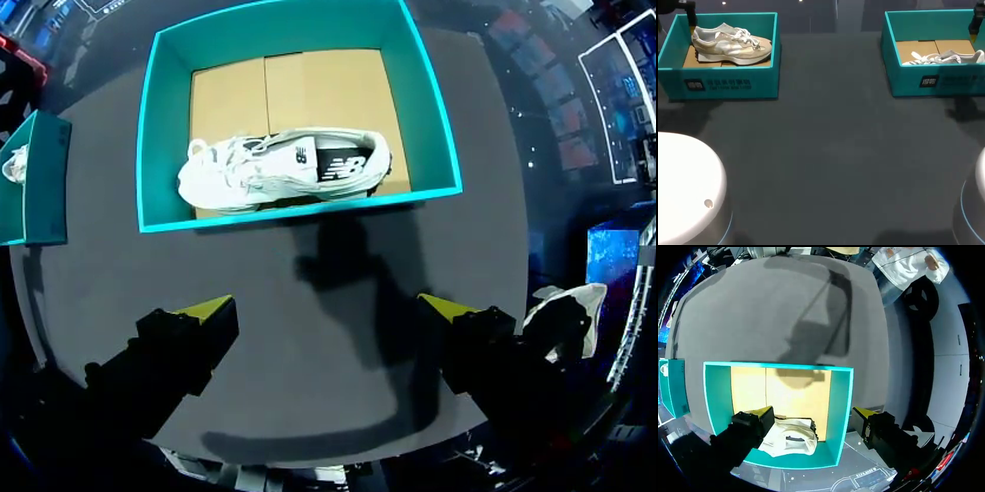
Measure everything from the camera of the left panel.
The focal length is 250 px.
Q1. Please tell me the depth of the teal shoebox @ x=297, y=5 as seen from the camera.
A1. 26.3 centimeters

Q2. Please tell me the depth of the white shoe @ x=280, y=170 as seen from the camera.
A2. 27.5 centimeters

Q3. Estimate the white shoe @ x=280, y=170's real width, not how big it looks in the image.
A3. 7.7 centimeters

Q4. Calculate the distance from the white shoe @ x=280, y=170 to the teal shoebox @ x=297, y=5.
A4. 24.4 centimeters

